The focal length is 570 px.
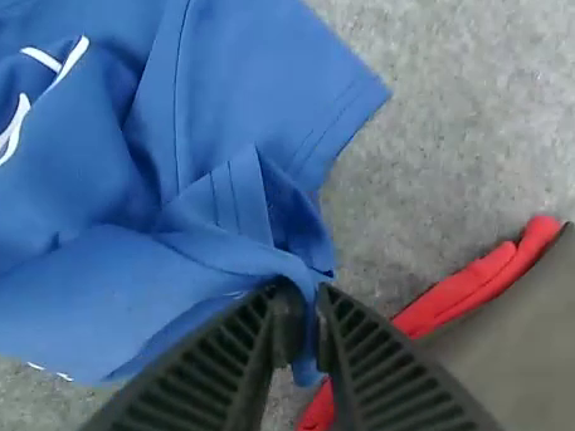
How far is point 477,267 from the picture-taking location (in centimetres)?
28.4

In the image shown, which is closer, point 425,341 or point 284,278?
point 284,278

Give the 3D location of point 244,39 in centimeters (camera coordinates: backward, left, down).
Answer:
(-22.6, 1.7, -7.0)

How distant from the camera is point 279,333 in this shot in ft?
0.41

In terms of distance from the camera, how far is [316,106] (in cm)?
23.2

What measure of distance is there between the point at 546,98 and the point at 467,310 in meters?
0.13

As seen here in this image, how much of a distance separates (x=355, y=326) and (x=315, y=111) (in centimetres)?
13.1

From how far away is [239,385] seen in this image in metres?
0.10

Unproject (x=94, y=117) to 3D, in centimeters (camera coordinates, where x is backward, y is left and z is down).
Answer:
(-20.0, 6.5, -3.3)

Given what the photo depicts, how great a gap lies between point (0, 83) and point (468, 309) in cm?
21.6

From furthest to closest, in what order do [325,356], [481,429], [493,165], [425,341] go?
[493,165], [425,341], [325,356], [481,429]

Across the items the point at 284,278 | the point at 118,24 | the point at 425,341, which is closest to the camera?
the point at 284,278

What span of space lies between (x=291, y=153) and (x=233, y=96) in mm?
32

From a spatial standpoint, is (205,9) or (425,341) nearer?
(205,9)

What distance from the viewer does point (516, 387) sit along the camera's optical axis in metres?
0.27

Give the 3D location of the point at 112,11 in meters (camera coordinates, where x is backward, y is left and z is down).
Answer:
(-0.214, 0.063, -0.074)

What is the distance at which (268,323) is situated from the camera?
119 mm

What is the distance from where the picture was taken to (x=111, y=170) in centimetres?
20.0

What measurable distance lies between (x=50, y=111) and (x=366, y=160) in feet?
0.47

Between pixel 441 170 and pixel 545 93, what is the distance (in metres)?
0.08

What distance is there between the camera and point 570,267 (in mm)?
275

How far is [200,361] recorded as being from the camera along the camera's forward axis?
0.340ft

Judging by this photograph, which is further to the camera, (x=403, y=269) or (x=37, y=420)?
(x=403, y=269)
